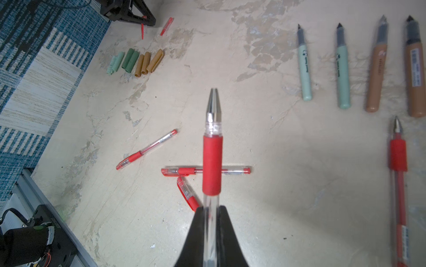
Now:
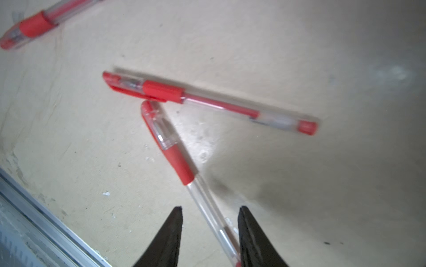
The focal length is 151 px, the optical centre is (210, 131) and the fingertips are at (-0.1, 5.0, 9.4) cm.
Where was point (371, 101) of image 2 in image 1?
[268, 154]
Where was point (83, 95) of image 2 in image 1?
[149, 182]
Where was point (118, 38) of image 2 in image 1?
[168, 154]
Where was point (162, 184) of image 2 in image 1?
[187, 225]
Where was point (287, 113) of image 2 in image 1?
[239, 167]
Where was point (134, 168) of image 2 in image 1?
[171, 219]
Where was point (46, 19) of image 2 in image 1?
[140, 153]
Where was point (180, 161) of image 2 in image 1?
[195, 204]
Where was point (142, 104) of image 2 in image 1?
[177, 179]
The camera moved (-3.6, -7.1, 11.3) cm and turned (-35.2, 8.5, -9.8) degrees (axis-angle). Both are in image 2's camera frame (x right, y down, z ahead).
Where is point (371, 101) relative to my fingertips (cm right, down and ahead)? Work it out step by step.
Same point in image 1: (268, 154)
Lens distortion: small
Corrected for the turn = (268, 154) rotated by (35.2, -8.5, 9.8) degrees = (250, 66)
Disparity in x = 250 - 371 = -121 px
Pixels from centre = 250 - 210 = 40 px
Depth = (focal length · move right - pixels from centre · move ahead) / disparity = (151 · (-3.6) - 40 · 11.3) / (-121) = (-543.6 - 452) / (-121) = -995.6 / (-121) = 8.2 cm
Right of the camera = (x - centre x) · depth / focal length = (371 - 210) · 8.2 / 151 = 8.7 cm
Down from the camera = (y - centre y) · depth / focal length = (101 - 131) · 8.2 / 151 = -1.6 cm
Offset = (right, down, depth) - fingertips = (8.7, -1.6, 8.2) - (-0.1, 5.0, 9.4) = (8.8, -6.6, -1.2) cm
Would the fingertips close on that exact spot? no
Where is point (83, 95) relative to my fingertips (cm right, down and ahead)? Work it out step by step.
Same point in image 1: (149, 182)
Lens distortion: small
Corrected for the turn = (149, 182) rotated by (35.2, -8.5, 9.8) degrees = (120, 72)
Disparity in x = 120 - 83 = 37 px
Pixels from centre = 120 - 210 = -90 px
Depth = (focal length · move right - pixels from centre · move ahead) / disparity = (151 · (-3.6) - (-90) · 11.3) / 37 = (-543.6 - (-1017)) / 37 = 473.4 / 37 = 12.8 cm
Right of the camera ≈ -10.8 cm
Down from the camera ≈ -2.9 cm
Offset = (right, down, depth) - fingertips = (-10.8, -2.9, 12.8) - (-0.1, 5.0, 9.4) = (-10.7, -7.9, 3.4) cm
Would the fingertips close on that exact spot? no
